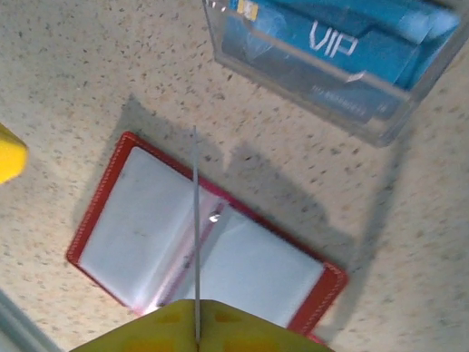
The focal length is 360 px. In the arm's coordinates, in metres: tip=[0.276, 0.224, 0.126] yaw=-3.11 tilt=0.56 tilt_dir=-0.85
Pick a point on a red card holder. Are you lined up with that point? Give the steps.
Red card holder: at (108, 268)
Spot straight below the gripper: (271, 242)
Error right in the image ≈ -0.109 m
Error up in the image ≈ -0.025 m
Image right, in the arm's axes = (cos(yaw), sin(yaw)) = (cos(-3.11), sin(-3.11)) = (-1.000, -0.032)
Image up, in the arm's axes = (-sin(yaw), cos(yaw)) = (0.032, -1.000)
Move = error right × image right + error up × image up = -0.109 × (-1.000, -0.032) + (-0.025) × (0.032, -1.000) = (0.108, 0.028) m
Target = tip + move = (0.276, 0.224) + (0.108, 0.028) = (0.384, 0.252) m
Length of the move = √(0.108² + 0.028²) = 0.112 m
Lined up (within 0.02 m)? 0.112 ≥ 0.02, so no
